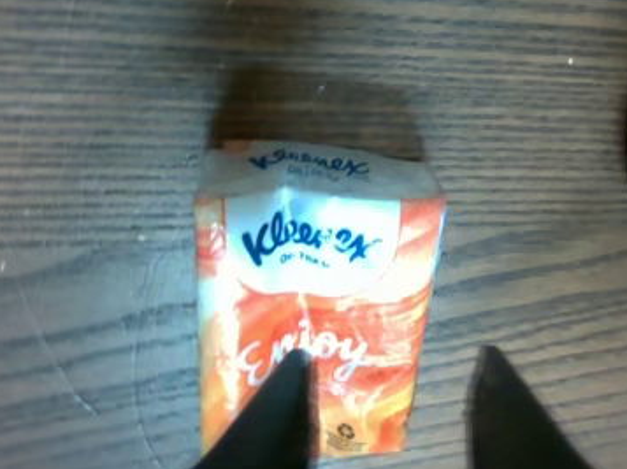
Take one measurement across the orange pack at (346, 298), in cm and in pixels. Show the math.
True span ≈ 4.8 cm
Opposite edges: (199, 296), (428, 300)
Span in the image = sqrt((428 - 199)^2 + (300 - 296)^2) = 229 px
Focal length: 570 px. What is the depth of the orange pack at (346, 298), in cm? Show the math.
Distance from the camera = focal length * true span / span in the image = 570 * 4.8 / 229 = 11.9 cm
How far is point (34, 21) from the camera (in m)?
0.12
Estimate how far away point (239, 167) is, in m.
0.12
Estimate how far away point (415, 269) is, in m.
0.12
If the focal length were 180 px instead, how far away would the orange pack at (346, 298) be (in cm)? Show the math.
Distance from the camera = focal length * true span / span in the image = 180 * 4.8 / 229 = 3.8 cm
